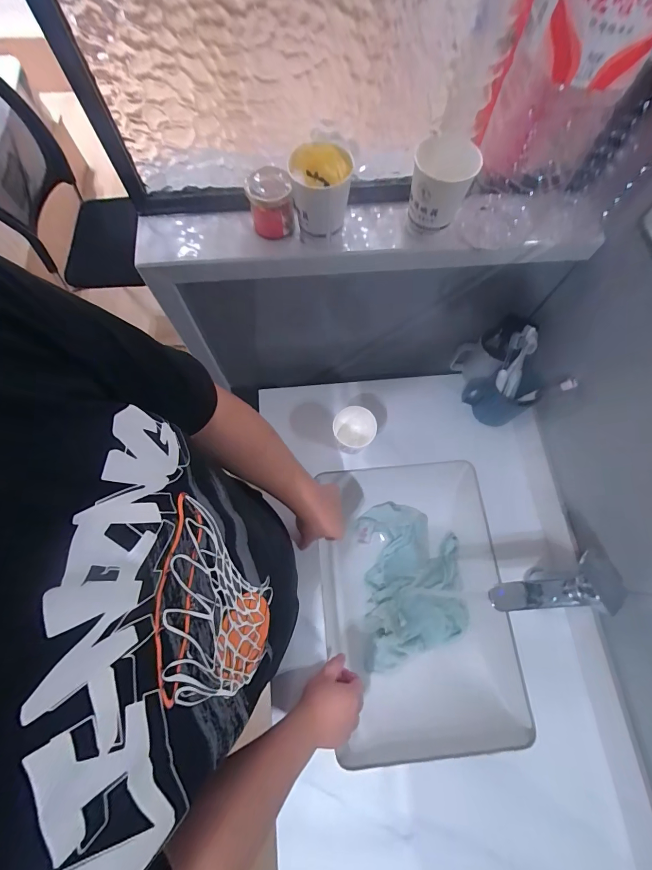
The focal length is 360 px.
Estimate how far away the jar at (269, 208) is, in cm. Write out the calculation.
Endpoints: (263, 166), (281, 239)
Actual size ≈ 9.2 cm
Size in pixels = √((281 − 263)² + (239 − 166)²) = 75 px
Distance = focal length × actual size ÷ size in pixels = 360 × 9.2 ÷ 75 = 44.2 cm
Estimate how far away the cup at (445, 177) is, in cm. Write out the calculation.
Endpoints: (464, 136), (414, 228)
Actual size ≈ 12.0 cm
Size in pixels = √((464 − 414)² + (228 − 136)²) = 105 px
Distance = focal length × actual size ÷ size in pixels = 360 × 12.0 ÷ 105 = 41.1 cm
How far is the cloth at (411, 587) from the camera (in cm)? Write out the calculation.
Endpoints: (385, 502), (398, 665)
Actual size ≈ 32.5 cm
Size in pixels = √((398 − 385)² + (665 − 502)²) = 164 px
Distance = focal length × actual size ÷ size in pixels = 360 × 32.5 ÷ 164 = 71.3 cm
